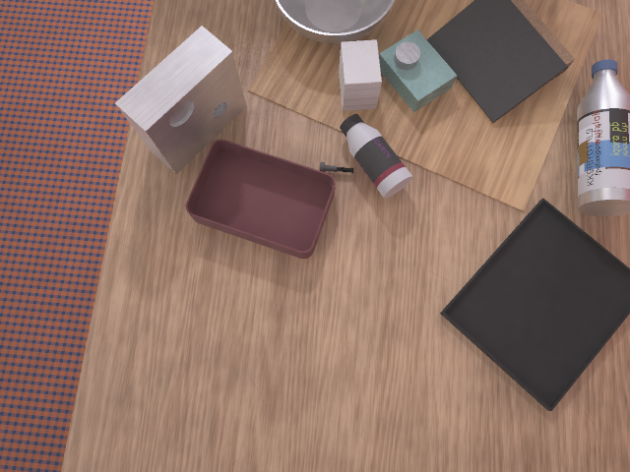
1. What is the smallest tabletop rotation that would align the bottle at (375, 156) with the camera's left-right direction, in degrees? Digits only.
56
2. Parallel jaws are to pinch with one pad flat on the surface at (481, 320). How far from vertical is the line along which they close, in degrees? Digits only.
0
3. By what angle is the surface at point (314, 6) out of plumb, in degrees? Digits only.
90
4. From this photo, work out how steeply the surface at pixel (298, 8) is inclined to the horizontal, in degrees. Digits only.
31
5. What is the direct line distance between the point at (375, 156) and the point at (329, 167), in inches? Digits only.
3
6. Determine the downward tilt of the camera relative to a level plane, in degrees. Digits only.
76
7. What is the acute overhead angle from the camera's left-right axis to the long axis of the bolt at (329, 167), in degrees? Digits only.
5
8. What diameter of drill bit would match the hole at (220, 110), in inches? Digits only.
1
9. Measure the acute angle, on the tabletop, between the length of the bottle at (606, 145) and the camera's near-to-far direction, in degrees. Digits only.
7
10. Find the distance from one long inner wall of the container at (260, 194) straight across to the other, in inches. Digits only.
4
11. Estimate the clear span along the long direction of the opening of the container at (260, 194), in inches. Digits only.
6
